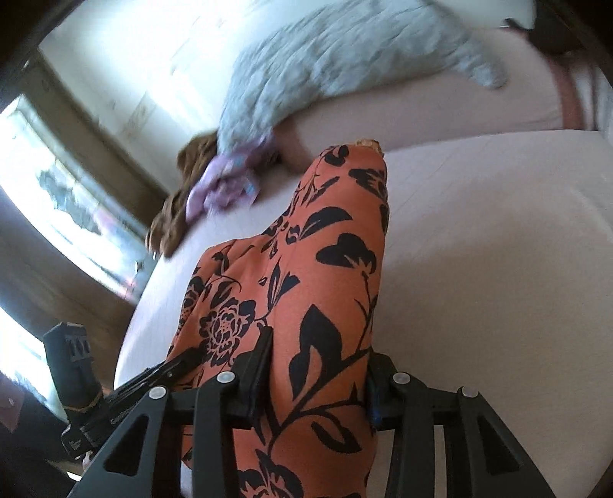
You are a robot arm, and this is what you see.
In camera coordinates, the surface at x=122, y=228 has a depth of 0.87 meters.
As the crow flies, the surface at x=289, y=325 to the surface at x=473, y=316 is 0.21 meters.
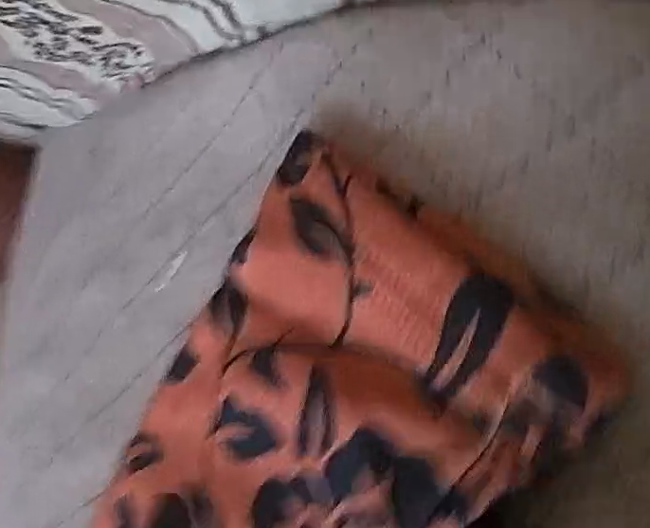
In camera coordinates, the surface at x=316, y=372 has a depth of 0.12 meters.
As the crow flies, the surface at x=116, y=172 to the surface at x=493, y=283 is 0.23 meters.
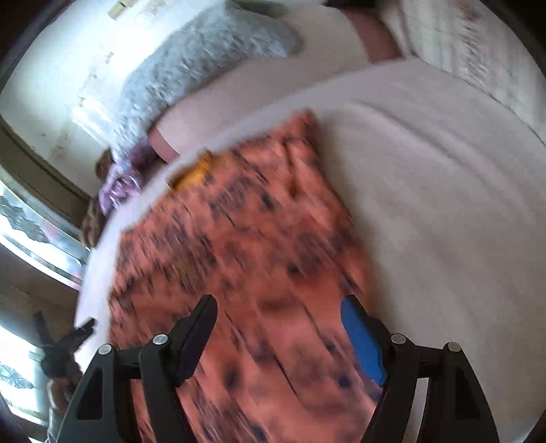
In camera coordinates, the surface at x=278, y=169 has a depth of 0.25 meters.
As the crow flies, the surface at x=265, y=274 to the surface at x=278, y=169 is 0.13 meters.
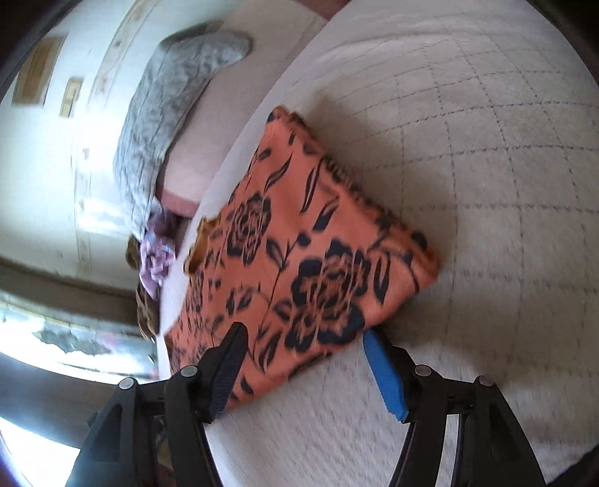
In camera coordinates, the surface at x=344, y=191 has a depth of 0.13 meters.
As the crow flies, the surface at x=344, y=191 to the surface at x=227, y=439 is 0.32 meters.
